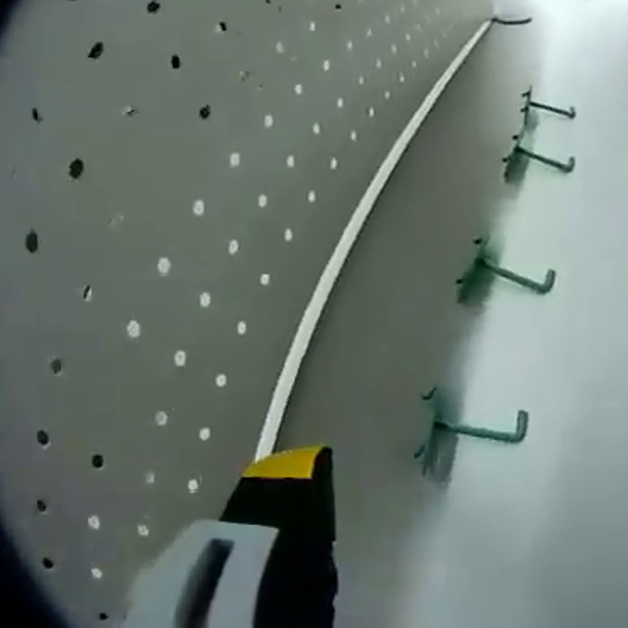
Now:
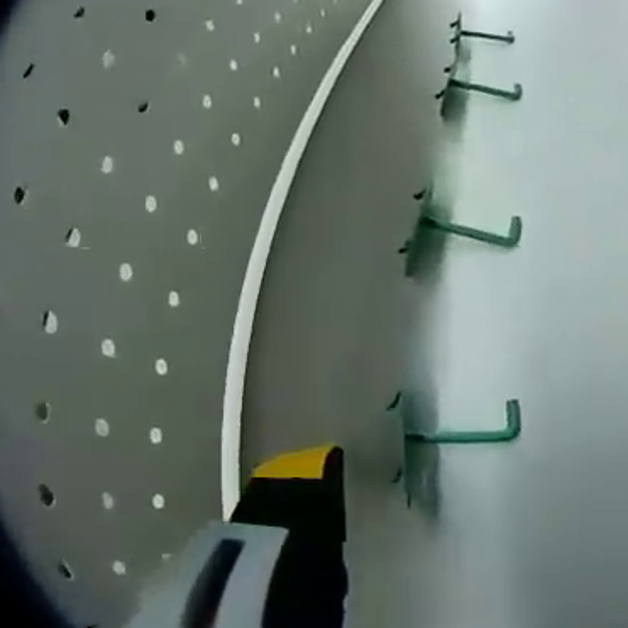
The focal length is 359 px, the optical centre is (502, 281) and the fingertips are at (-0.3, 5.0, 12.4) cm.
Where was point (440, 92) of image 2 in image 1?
[507, 156]
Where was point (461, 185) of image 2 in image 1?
[512, 237]
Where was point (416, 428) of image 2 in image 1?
[443, 418]
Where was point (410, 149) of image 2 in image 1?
[475, 201]
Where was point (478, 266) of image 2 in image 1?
[515, 304]
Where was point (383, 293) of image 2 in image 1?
[436, 312]
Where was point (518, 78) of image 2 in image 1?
[574, 152]
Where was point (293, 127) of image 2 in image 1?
[365, 186]
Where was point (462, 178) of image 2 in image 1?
[515, 232]
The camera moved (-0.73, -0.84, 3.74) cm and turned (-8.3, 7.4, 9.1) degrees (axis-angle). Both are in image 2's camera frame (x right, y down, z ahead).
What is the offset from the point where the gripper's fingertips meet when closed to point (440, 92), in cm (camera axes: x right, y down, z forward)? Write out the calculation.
Match in image 1: (507, 156)
Lens distortion: too large to triangulate
Depth ≈ 17.8 cm
Right of the camera ≈ -3.4 cm
Down from the camera ≈ -10.6 cm
Offset = (right, down, depth) - fingertips = (-3.4, -10.6, 17.8) - (-0.3, 5.0, 12.4) = (-3.1, -15.6, 5.4) cm
Would closing now pinch that exact spot? no
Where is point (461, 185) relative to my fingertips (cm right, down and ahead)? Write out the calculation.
Match in image 1: (512, 237)
Lens distortion: small
Without the rotation = (512, 237) rotated by (8.3, -7.4, -9.1) degrees = (454, 185)
Parallax in x = 454 - 461 = -7 px, too small to triangulate
Depth ≈ 16.3 cm
Right of the camera = (x - centre x) × depth / focal length = (461 - 502) × 16.3 / 359 = -1.9 cm
Down from the camera = (y - centre y) × depth / focal length = (185 - 281) × 16.3 / 359 = -4.4 cm
Offset = (right, down, depth) - fingertips = (-1.9, -4.4, 16.3) - (-0.3, 5.0, 12.4) = (-1.6, -9.4, 3.9) cm
Would closing now pinch that exact spot? no
